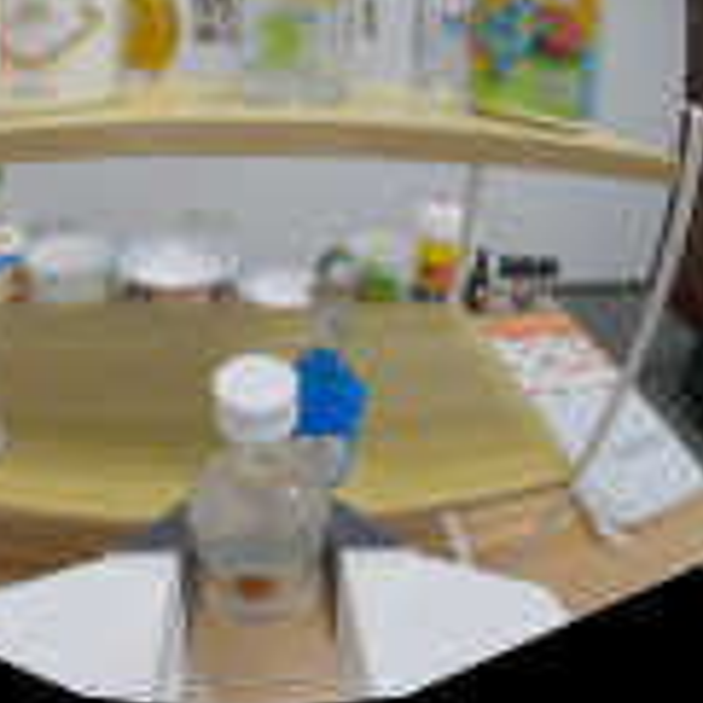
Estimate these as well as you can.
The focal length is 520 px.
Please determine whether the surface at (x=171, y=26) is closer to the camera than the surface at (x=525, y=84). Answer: no
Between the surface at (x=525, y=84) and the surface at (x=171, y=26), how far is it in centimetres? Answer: 17.6 centimetres
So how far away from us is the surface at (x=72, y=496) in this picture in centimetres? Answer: 20.5 centimetres
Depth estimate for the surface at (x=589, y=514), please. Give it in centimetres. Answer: 41.9 centimetres
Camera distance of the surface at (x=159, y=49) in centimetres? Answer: 20.8 centimetres
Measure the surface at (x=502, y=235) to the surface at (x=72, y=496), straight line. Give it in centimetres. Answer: 235.1 centimetres
